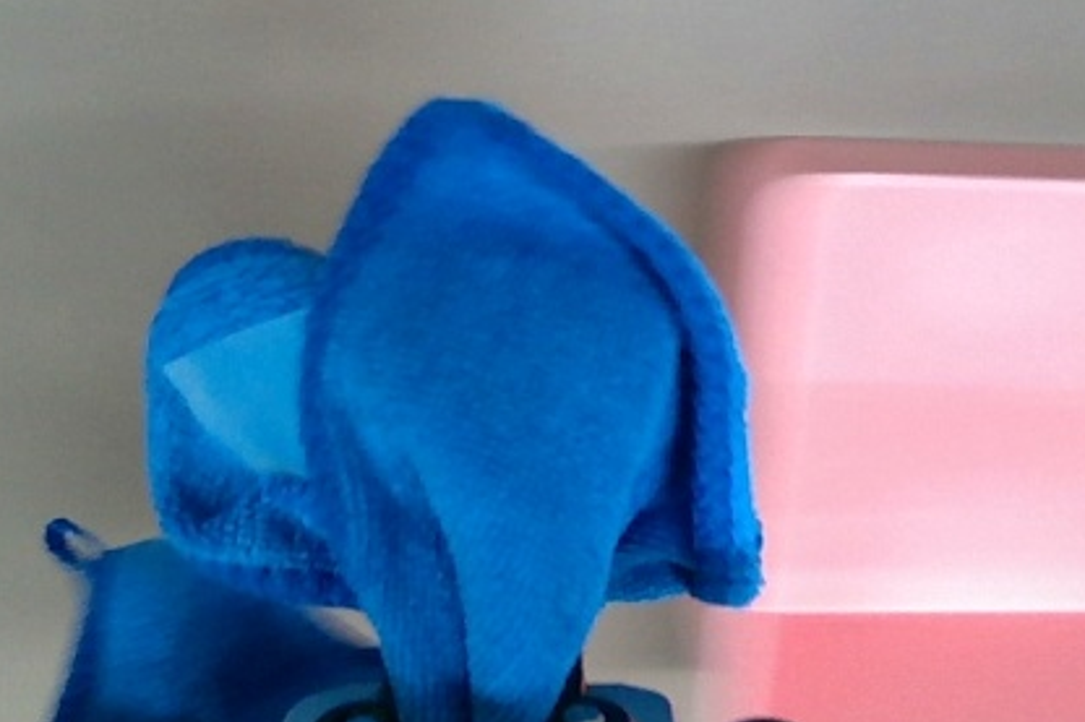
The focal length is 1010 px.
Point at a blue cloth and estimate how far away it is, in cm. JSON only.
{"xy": [460, 426], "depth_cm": 15.1}
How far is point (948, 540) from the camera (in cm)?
45.3
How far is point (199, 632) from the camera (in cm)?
18.9
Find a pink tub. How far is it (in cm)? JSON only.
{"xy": [1073, 387], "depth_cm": 42.8}
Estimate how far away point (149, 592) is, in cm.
20.0
